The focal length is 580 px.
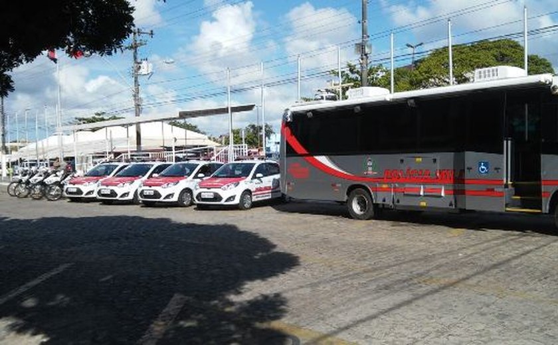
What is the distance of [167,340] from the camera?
5.52 metres

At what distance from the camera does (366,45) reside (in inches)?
921

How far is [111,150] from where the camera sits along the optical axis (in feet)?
128

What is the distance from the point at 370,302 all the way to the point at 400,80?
44.0 m

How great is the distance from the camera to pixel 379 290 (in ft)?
23.6

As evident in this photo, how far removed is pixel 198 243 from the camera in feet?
37.0

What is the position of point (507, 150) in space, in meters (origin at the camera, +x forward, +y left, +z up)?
(11.71, -4.65, 0.44)

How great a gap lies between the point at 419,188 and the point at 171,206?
10.0 metres

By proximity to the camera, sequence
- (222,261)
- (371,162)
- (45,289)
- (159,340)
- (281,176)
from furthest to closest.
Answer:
(281,176) > (371,162) > (222,261) > (45,289) > (159,340)

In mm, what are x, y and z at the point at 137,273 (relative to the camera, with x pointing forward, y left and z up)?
(8547, 2092, -1492)

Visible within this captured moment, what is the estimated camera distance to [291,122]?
16891 millimetres

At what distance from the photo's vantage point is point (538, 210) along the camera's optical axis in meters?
11.5

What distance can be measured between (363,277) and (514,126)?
227 inches

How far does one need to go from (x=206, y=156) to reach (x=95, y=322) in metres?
27.0

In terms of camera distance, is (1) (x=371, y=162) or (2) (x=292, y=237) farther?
(1) (x=371, y=162)

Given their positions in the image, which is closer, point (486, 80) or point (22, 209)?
point (486, 80)

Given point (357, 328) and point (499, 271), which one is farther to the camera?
point (499, 271)

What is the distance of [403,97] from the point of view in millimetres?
13789

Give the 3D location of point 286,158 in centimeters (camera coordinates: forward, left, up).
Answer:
(1703, -23, 40)

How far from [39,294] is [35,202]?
18065 millimetres

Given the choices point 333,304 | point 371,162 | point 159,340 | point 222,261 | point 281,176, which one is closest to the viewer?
point 159,340

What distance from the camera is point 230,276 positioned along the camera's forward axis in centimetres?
820

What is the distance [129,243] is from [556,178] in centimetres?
844
